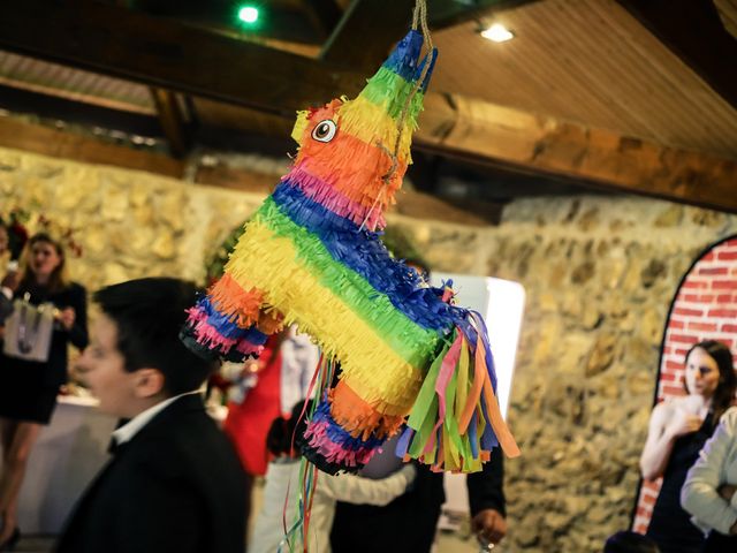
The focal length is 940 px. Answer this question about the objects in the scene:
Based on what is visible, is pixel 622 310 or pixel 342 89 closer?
pixel 342 89

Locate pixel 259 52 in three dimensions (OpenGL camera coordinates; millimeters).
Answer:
(-395, 813, -3404)

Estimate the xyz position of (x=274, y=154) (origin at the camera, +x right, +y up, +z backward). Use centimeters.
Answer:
(-62, 80, -618)

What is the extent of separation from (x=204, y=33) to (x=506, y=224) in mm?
2940

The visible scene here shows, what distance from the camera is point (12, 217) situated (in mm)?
5363

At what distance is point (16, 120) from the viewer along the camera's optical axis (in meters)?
5.81

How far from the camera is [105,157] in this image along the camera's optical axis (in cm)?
593

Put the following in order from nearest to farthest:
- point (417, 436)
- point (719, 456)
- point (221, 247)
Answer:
point (417, 436) < point (719, 456) < point (221, 247)

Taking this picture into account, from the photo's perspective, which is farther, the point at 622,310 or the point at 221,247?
the point at 221,247

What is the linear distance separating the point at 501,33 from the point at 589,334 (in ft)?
5.70

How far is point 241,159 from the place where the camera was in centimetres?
624

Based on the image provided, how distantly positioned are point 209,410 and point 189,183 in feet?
15.7

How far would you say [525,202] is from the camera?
575 centimetres

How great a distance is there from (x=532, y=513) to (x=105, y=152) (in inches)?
133

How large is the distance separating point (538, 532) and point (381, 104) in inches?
165

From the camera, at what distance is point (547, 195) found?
5535 millimetres

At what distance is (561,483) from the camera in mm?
4945

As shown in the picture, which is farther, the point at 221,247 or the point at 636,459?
the point at 221,247

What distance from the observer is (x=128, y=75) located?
3387 mm

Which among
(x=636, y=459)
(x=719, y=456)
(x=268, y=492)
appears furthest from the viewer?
(x=636, y=459)

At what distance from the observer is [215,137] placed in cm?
621

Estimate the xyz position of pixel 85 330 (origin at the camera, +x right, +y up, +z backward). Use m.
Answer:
(-1.25, -0.24, -4.16)

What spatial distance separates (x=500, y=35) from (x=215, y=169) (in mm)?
2538
